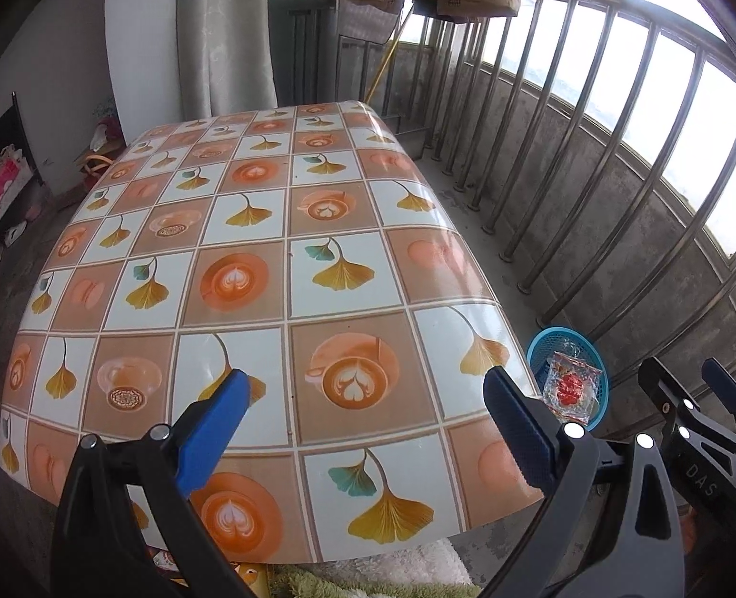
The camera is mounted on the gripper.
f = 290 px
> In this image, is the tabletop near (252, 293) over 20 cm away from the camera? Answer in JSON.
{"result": true}
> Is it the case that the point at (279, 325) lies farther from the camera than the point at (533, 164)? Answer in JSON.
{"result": false}
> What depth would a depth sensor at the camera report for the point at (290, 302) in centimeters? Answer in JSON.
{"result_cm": 23.4}
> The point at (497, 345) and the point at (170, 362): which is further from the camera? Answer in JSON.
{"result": "point at (497, 345)"}
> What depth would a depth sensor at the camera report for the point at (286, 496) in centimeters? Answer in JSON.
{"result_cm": 14.6}
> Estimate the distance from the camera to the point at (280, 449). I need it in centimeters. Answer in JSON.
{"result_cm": 16.4}
